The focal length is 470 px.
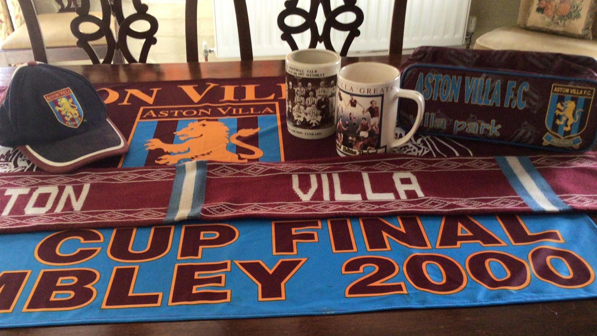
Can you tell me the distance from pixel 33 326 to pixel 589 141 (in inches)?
30.2

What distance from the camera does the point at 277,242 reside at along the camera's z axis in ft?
1.85

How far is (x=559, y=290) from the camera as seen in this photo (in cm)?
50

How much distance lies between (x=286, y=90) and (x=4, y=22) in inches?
75.3

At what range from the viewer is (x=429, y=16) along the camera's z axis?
2273 millimetres

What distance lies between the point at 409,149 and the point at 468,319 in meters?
0.33

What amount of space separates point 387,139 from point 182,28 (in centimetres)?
181

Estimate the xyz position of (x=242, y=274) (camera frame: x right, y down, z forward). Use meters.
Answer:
(-0.06, 0.12, 0.52)

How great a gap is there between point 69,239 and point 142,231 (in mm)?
86

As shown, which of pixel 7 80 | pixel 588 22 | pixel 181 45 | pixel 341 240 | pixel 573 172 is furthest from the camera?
pixel 181 45

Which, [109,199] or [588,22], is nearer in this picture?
[109,199]

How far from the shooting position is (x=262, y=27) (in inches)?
85.3

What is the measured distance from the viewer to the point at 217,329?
460mm

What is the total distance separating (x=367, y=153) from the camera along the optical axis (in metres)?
0.72

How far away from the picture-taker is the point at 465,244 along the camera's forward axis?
0.56 m

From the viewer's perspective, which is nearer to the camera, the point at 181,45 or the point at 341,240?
the point at 341,240

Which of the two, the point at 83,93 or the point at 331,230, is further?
the point at 83,93

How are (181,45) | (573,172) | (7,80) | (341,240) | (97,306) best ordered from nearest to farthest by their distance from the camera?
(97,306) < (341,240) < (573,172) < (7,80) < (181,45)

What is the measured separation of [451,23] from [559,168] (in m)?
1.81

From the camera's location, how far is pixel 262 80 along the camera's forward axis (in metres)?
1.03

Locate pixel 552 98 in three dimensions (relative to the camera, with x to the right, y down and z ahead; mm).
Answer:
(376, -103, 695)

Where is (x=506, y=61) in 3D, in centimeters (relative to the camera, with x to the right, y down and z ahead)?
(33, -17, 74)

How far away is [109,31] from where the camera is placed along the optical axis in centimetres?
114
